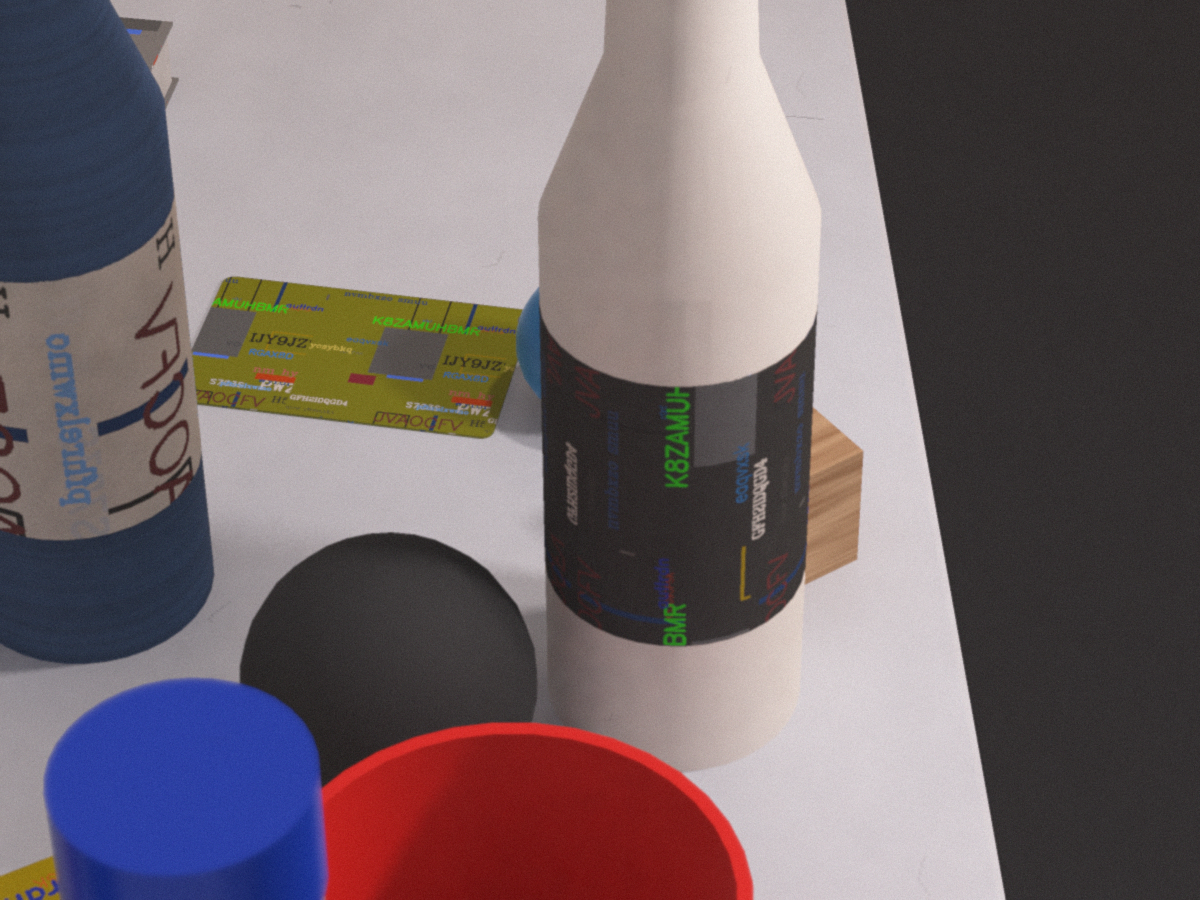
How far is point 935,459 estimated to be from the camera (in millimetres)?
2021

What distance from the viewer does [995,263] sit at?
2.165 m

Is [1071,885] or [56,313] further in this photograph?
[1071,885]

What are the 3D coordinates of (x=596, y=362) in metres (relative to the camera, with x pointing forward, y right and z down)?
(0.721, -0.001, -0.018)

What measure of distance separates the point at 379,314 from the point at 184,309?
139 mm

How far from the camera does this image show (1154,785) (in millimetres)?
1818

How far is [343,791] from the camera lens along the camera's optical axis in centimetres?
64.6

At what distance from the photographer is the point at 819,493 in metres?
0.824

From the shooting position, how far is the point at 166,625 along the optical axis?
0.824m

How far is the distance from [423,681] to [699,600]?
0.216ft

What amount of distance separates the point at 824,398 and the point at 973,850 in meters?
0.162

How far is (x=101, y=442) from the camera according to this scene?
2.556 ft

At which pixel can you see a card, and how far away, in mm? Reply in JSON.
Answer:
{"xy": [356, 357], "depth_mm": 908}

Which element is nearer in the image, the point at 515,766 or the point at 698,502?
the point at 515,766

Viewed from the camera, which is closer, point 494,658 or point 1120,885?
point 494,658

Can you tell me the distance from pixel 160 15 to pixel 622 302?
370mm

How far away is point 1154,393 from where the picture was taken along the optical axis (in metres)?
2.066

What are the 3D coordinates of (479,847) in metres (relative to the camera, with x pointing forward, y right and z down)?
(0.670, -0.024, 0.078)
